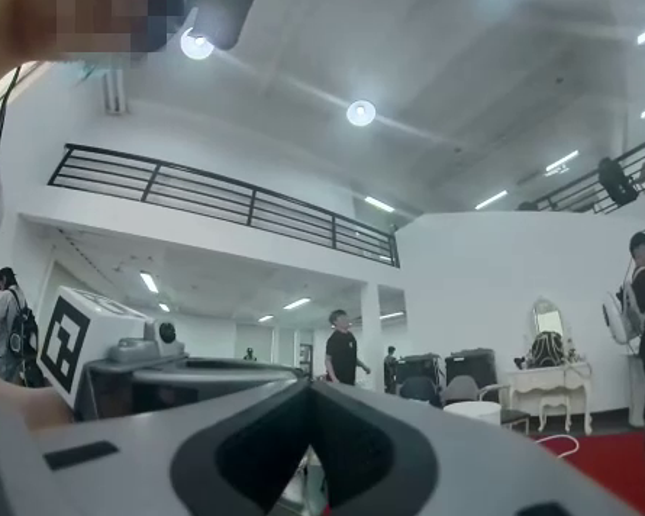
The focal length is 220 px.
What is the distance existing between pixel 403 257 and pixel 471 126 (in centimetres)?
291.6

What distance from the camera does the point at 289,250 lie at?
298.4 centimetres

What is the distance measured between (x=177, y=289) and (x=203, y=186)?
2.267m

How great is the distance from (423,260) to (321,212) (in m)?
1.886

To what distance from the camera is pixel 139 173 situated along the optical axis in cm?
246.0

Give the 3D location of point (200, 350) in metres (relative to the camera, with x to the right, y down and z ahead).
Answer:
(-3.234, 2.390, 5.051)

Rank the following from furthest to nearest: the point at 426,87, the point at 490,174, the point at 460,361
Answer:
the point at 490,174 → the point at 426,87 → the point at 460,361

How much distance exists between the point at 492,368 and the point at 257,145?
4.953m

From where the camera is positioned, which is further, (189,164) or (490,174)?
(490,174)

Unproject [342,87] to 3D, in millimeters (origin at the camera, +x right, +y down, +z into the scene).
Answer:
(322, -2748, 3084)

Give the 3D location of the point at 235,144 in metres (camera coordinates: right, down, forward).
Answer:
(-1.549, -2.066, 3.606)

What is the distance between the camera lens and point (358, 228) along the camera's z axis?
3924 mm

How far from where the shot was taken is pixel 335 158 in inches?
166.68

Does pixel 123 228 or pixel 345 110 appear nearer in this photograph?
pixel 123 228

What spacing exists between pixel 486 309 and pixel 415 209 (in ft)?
11.063

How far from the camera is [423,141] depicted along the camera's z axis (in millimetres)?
3852

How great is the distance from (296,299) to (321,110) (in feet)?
11.566

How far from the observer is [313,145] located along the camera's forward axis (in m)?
3.999

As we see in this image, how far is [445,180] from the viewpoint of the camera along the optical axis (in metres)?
4.615

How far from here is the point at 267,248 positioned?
9.332ft

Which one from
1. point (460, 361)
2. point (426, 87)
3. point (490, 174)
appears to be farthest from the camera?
point (490, 174)

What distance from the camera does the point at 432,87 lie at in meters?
2.959

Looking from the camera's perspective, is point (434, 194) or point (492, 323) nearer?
point (492, 323)
